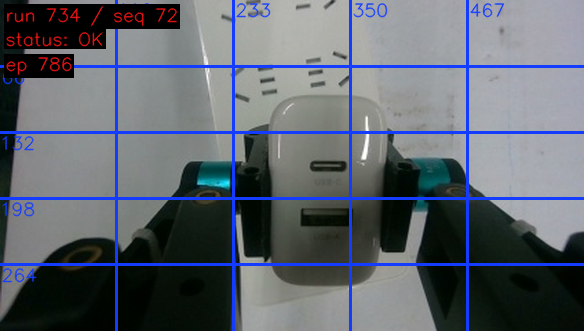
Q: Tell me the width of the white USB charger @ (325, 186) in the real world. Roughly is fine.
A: 32 millimetres
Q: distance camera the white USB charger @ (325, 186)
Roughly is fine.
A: 86 millimetres
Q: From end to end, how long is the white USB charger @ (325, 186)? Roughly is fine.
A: 58 millimetres
